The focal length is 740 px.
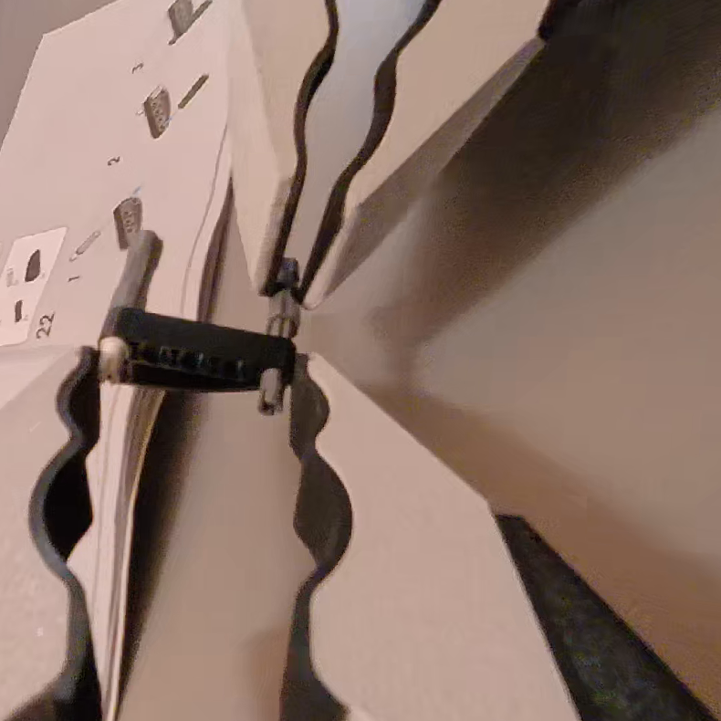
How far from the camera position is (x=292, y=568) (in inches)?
6.76

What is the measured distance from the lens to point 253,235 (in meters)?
0.155

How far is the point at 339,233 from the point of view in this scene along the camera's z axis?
0.503 feet

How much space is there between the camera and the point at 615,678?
0.256 ft

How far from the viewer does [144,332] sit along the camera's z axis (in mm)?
139
